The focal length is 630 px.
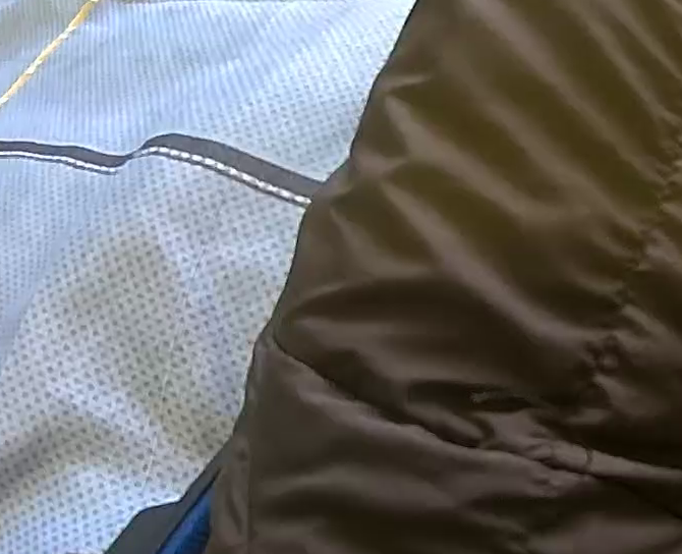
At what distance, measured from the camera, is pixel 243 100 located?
164 millimetres

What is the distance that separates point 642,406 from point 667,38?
5.2 centimetres

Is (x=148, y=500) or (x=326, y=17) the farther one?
(x=326, y=17)

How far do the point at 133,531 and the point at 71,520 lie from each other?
0.034 m

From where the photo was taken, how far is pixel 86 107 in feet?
0.589

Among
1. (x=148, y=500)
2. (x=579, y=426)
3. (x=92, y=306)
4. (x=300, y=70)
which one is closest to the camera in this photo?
(x=579, y=426)

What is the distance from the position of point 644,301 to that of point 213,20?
172 mm

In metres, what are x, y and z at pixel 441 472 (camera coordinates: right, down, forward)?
(0.011, 0.024, 0.073)

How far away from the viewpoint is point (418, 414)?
3.03 inches

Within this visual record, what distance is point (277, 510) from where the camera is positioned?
8.1cm

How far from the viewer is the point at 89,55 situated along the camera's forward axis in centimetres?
19.8

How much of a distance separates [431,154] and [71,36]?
0.607 feet

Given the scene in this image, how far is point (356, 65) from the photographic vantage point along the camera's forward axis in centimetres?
16.4

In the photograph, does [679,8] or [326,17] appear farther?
[326,17]

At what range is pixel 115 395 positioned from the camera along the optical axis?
0.126 meters

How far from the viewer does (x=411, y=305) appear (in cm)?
8.0

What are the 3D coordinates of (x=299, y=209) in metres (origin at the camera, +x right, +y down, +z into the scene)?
(-0.009, -0.015, 0.138)

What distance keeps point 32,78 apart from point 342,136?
0.128 meters

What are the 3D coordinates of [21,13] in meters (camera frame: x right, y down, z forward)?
(-0.143, -0.105, 0.224)

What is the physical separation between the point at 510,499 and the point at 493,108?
0.052 metres

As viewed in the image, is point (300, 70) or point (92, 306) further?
point (300, 70)

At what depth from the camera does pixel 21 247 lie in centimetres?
15.1

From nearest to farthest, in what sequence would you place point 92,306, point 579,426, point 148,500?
point 579,426 → point 148,500 → point 92,306
